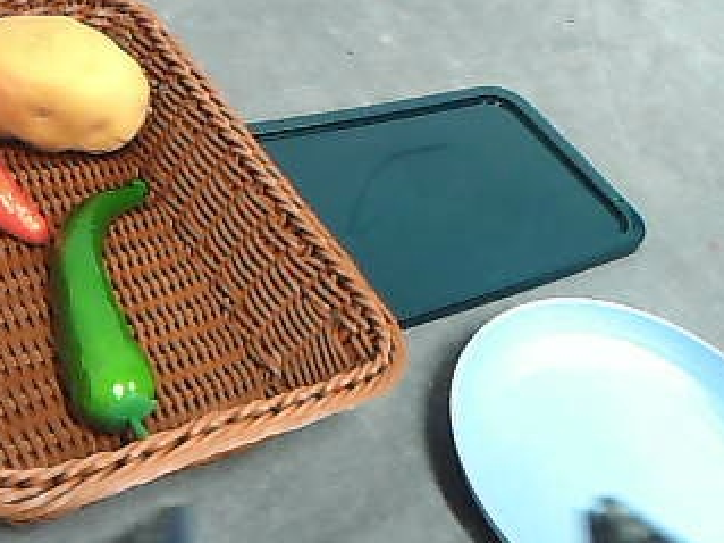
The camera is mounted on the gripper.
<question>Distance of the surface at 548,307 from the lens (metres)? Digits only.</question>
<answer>0.547</answer>
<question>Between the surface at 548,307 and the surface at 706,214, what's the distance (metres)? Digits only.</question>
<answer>0.211</answer>
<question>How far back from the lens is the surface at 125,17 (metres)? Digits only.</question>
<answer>0.555</answer>
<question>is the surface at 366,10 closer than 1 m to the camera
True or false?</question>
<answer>True</answer>
